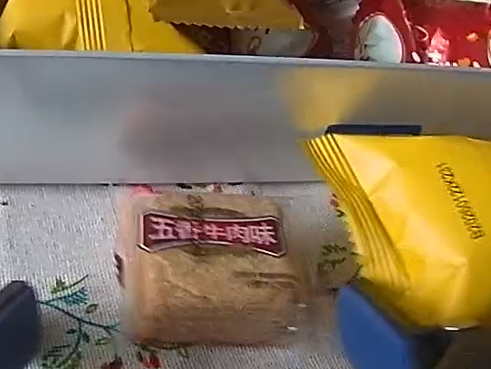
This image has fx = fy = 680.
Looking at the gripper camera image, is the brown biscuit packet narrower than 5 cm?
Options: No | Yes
Yes
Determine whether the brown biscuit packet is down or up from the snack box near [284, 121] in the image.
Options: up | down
down
